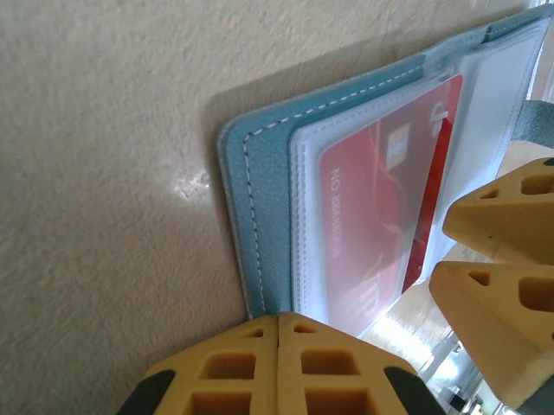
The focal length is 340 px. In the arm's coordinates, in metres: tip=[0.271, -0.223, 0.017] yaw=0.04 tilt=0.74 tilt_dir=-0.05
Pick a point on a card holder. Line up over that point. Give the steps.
Card holder: at (258, 151)
Where the gripper would land: (267, 320)
Error right in the picture: about -0.007 m
Error up in the picture: about 0.054 m
Picture right, in the arm's axes = (cos(yaw), sin(yaw)) = (cos(0.04), sin(0.04)) = (0.999, 0.040)
Picture up, in the arm's axes = (-sin(yaw), cos(yaw)) = (-0.040, 0.999)
Move = error right * picture right + error up * picture up = -0.007 * (0.999, 0.040) + 0.054 * (-0.040, 0.999) = (-0.009, 0.054) m
Goal = tip + move = (0.271, -0.223) + (-0.009, 0.054) = (0.262, -0.169) m
Length of the move = sqrt((-0.009)^2 + 0.054^2) = 0.055 m
Lined up before moving (within 0.02 m)? 0.055 >= 0.02, so no
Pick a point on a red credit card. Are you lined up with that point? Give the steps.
Red credit card: at (374, 173)
Where the gripper would land: (267, 320)
Error right in the picture: about 0.028 m
Error up in the picture: about 0.041 m
Picture right, in the arm's axes = (cos(yaw), sin(yaw)) = (cos(0.04), sin(0.04)) = (0.999, 0.040)
Picture up, in the arm's axes = (-sin(yaw), cos(yaw)) = (-0.040, 0.999)
Move = error right * picture right + error up * picture up = 0.028 * (0.999, 0.040) + 0.041 * (-0.040, 0.999) = (0.026, 0.042) m
Goal = tip + move = (0.271, -0.223) + (0.026, 0.042) = (0.297, -0.181) m
Length of the move = sqrt(0.026^2 + 0.042^2) = 0.049 m
Lined up (within 0.02 m)? 0.049 >= 0.02, so no
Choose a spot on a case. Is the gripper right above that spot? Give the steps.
Case: at (466, 84)
Where the gripper would land: (267, 320)
Error right in the picture: about 0.074 m
Error up in the picture: about 0.058 m
Picture right, in the arm's axes = (cos(yaw), sin(yaw)) = (cos(0.04), sin(0.04)) = (0.999, 0.040)
Picture up, in the arm's axes = (-sin(yaw), cos(yaw)) = (-0.040, 0.999)
Move = error right * picture right + error up * picture up = 0.074 * (0.999, 0.040) + 0.058 * (-0.040, 0.999) = (0.072, 0.061) m
Goal = tip + move = (0.271, -0.223) + (0.072, 0.061) = (0.343, -0.162) m
Length of the move = sqrt(0.072^2 + 0.061^2) = 0.094 m
Lined up (within 0.02 m)? 0.094 >= 0.02, so no
